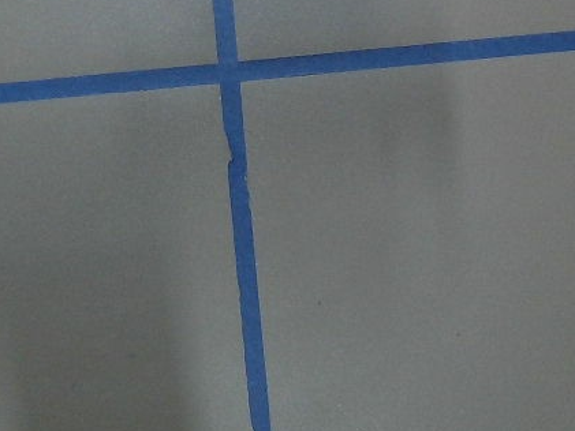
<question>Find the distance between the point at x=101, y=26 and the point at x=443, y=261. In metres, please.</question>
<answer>About 0.211 metres, straight-line.</answer>
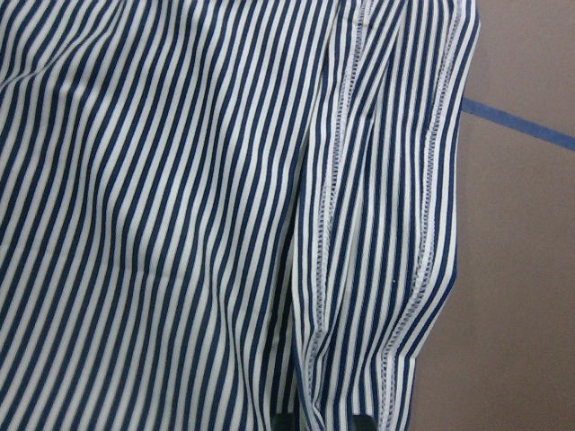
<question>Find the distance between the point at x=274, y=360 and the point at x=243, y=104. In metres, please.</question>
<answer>About 0.131 metres, straight-line.</answer>
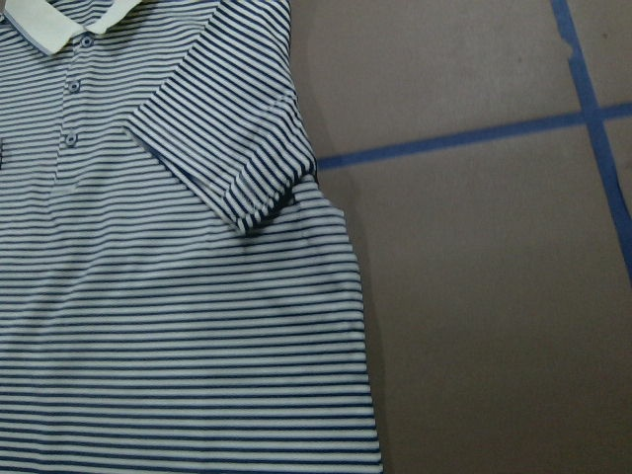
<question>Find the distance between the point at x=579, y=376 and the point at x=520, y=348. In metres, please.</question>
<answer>About 0.033 metres, straight-line.</answer>
